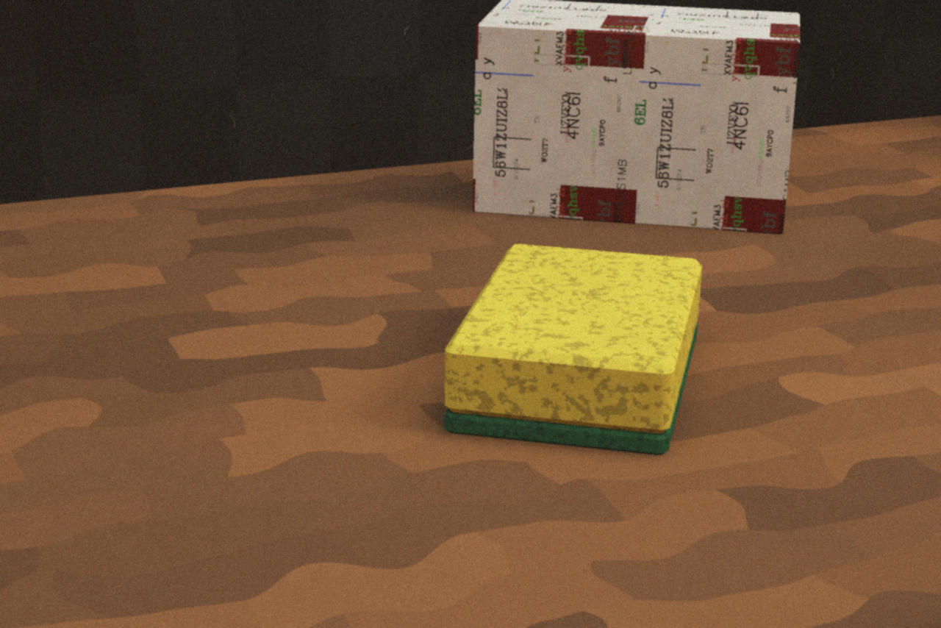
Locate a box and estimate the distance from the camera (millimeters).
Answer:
[635,114], 640 millimeters

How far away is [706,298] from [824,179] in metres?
0.173

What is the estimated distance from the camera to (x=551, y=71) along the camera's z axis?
640 millimetres

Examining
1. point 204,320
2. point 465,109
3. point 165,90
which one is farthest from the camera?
point 465,109

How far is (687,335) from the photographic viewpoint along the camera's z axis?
0.489m

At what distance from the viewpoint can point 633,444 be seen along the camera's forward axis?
454 mm

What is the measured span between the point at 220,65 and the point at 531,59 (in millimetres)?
215

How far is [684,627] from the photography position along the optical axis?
0.370 meters

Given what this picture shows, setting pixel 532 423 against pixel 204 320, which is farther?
pixel 204 320

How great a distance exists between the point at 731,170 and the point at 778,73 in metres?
0.041

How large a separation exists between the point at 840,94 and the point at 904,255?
345 millimetres

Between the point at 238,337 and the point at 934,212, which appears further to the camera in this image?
the point at 934,212

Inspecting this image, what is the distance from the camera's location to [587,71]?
63.7cm

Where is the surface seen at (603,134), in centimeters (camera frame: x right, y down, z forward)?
(5.1, -6.9, 64.5)

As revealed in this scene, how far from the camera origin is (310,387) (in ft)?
1.624

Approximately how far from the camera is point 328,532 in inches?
16.12

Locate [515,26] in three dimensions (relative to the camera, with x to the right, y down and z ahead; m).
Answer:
(0.017, -0.109, 0.637)

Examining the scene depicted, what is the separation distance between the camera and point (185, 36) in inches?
30.99
